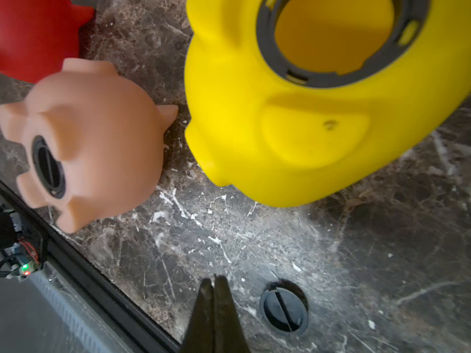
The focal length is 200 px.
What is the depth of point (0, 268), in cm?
37.5
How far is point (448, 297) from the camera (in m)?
0.121
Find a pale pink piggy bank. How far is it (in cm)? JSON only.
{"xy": [88, 124], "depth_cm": 12.3}
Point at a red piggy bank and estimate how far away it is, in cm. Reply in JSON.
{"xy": [17, 38], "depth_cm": 19.4}
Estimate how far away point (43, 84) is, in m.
0.135
